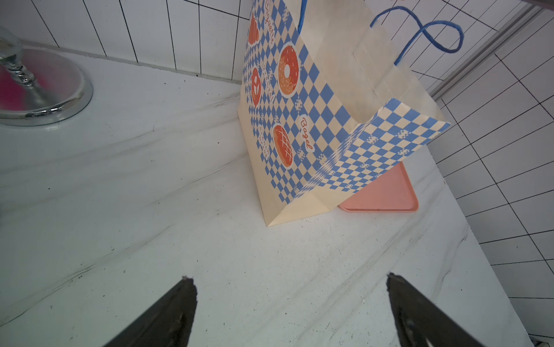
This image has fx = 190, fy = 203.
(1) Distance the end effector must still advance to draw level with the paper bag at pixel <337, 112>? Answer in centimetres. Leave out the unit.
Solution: 10.5
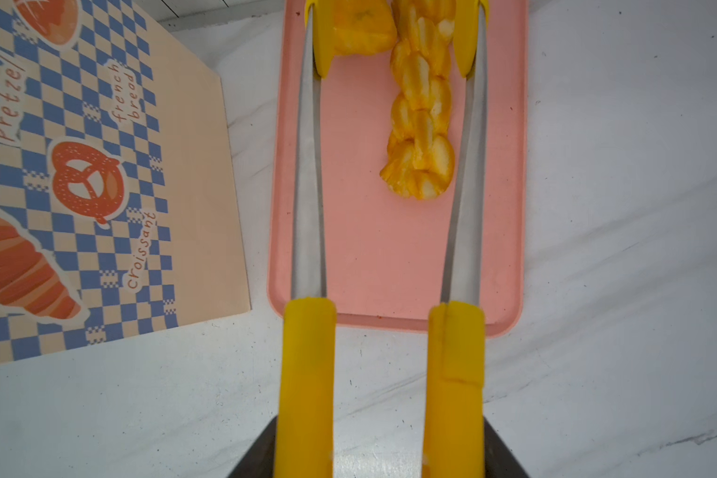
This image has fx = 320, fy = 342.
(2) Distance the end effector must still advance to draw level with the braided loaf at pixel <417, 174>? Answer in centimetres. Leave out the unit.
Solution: 25.0
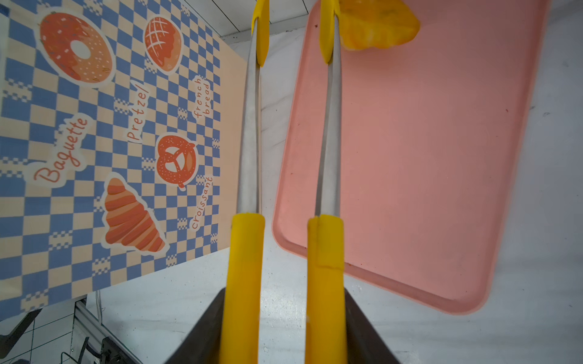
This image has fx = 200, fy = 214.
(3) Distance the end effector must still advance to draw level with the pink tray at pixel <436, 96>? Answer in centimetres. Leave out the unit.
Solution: 20.5
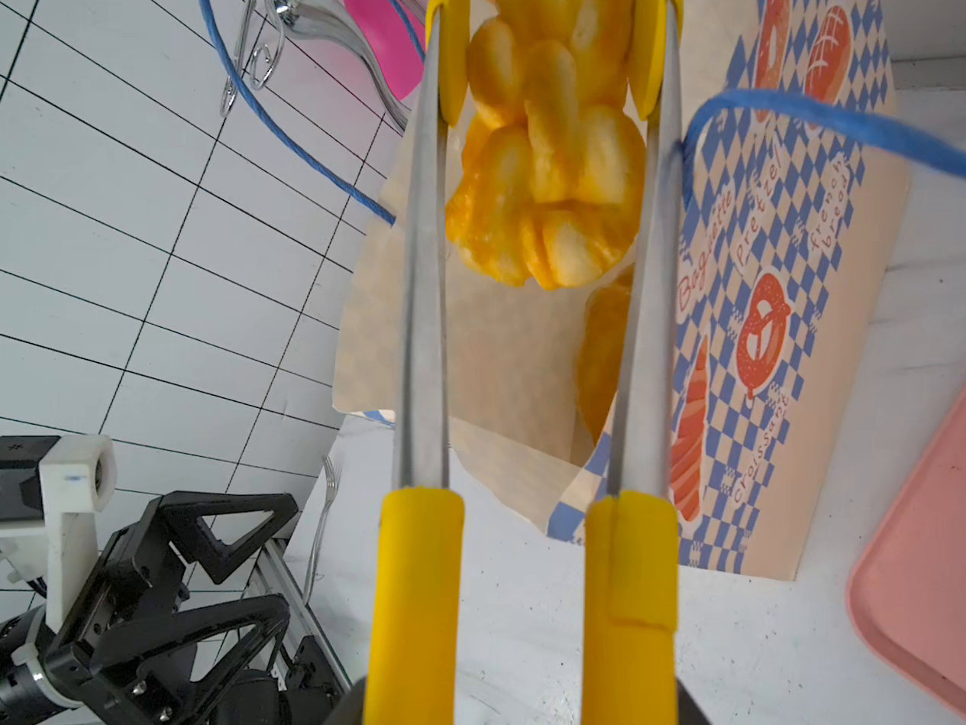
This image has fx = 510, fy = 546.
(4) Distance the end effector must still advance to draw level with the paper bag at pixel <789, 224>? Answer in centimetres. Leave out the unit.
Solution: 19.1
